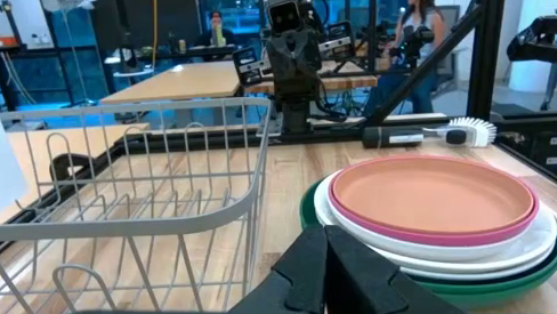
How far off is the surface at (384, 216) from whoever took this picture, in inches? Tell me briefly.
Answer:
Depth: 13.9 inches.
How far off is the surface at (48, 59) from whoever took this picture, in inches? Tell me briefly.
Answer:
Depth: 144.3 inches.
How far off is the surface at (418, 295) from whoever took this picture, in inches? Tell me briefly.
Answer:
Depth: 2.5 inches.
How far off is the surface at (23, 180) from whoever took this picture, in inches? Tell me briefly.
Answer:
Depth: 18.4 inches.
How far off is the surface at (180, 1) from whoever took this picture, in inches? Tell me briefly.
Answer:
Depth: 140.4 inches.
How far off is the surface at (447, 278) from whoever took this picture, in inches? Tell me briefly.
Answer:
Depth: 10.5 inches.
What's the distance from my viewpoint to the surface at (2, 295), in inches? Tell me briefly.
Answer:
I'd estimate 13.2 inches.
